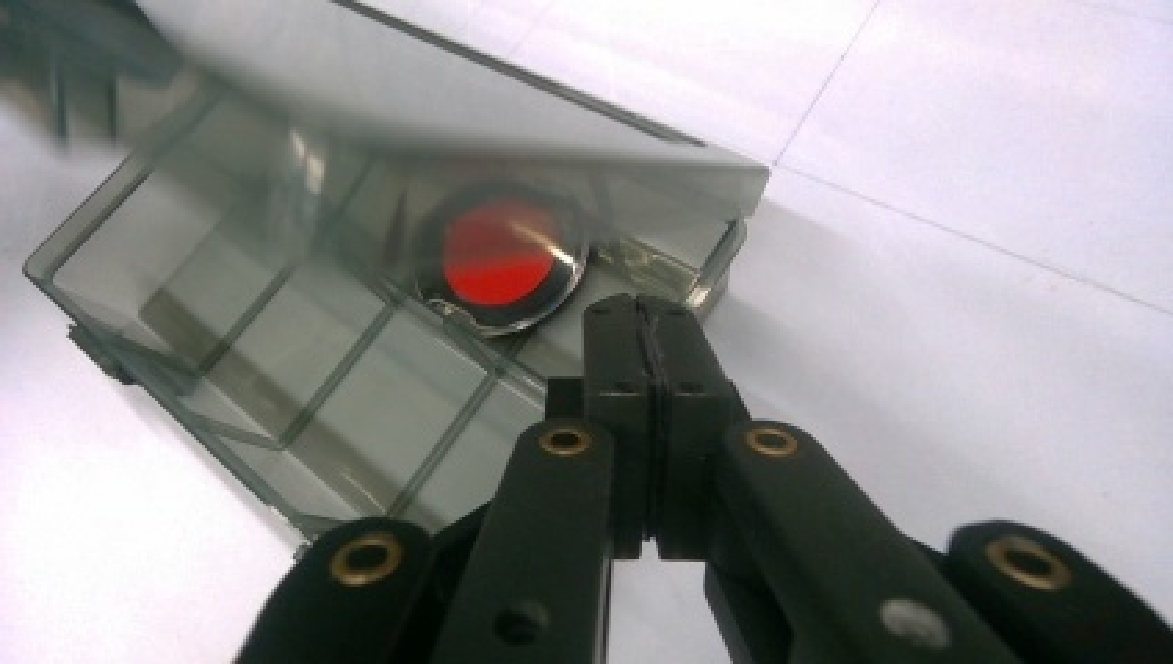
### What's the minimum gripper opening that fits around the red disc? Use centimeters. Reply in plain English.
roughly 3.7 centimeters

